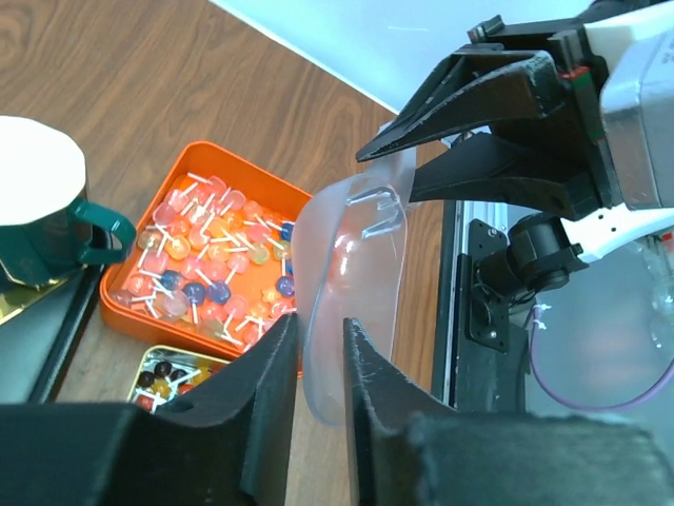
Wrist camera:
How far away does point (648, 28) sit from the point where this was shot? Report lengths in mm. Answer: Approximately 133 millimetres.
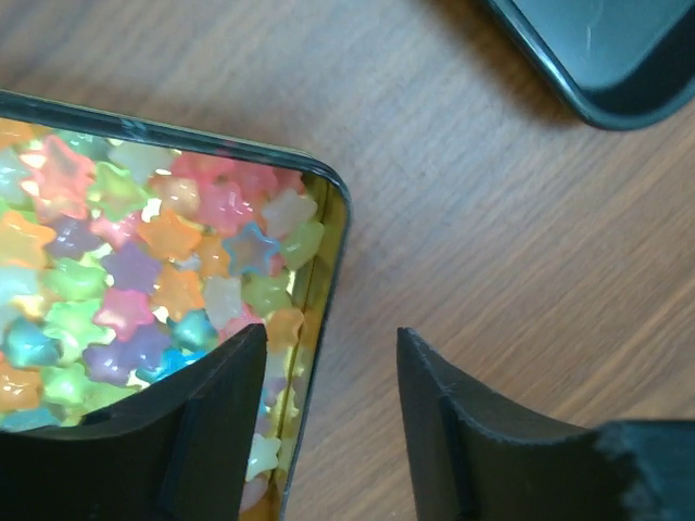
How far away does point (624, 323) sit from the point where this was shot? Report lengths in mm. Answer: Approximately 228 millimetres.
